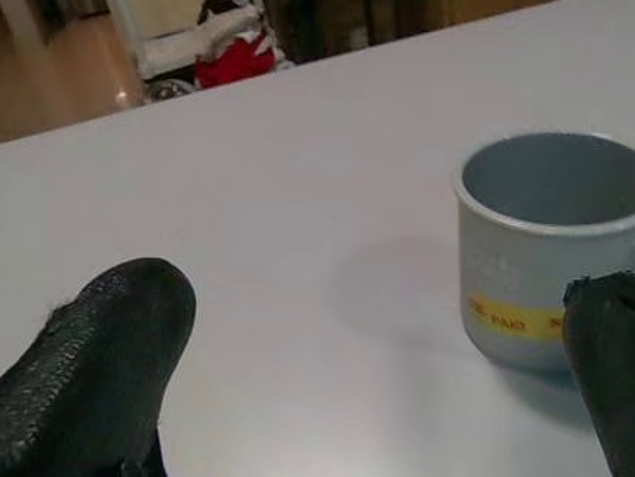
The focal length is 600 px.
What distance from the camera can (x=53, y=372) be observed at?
0.218 ft

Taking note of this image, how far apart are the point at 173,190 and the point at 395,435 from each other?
0.852 ft

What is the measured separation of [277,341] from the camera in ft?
1.00

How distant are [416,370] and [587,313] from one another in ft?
0.64

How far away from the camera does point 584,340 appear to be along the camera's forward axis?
93 millimetres

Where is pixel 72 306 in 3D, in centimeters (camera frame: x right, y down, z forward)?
(-3.2, 0.9, 7.8)

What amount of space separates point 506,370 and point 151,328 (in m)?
0.22

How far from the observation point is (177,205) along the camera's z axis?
42.2 centimetres

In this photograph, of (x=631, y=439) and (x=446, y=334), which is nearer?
(x=631, y=439)

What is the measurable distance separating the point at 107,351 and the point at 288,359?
0.752ft

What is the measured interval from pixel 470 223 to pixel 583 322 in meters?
0.14

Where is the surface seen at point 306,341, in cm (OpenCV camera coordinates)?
(-0.6, 5.2, 30.3)

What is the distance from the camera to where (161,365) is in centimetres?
8.5

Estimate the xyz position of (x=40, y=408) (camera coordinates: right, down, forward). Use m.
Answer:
(-0.029, 0.018, 0.062)

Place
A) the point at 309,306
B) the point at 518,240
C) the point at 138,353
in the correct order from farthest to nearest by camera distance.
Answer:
the point at 309,306, the point at 518,240, the point at 138,353

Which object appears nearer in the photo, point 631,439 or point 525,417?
point 631,439

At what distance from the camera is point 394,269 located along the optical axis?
332mm

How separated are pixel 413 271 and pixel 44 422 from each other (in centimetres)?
27.9

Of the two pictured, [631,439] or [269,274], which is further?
[269,274]

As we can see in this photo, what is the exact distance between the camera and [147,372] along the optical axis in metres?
0.08

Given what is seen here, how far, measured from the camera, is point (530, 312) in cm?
23.7

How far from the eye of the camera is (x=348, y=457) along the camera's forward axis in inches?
9.87

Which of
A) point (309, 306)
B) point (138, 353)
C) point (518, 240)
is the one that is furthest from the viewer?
point (309, 306)
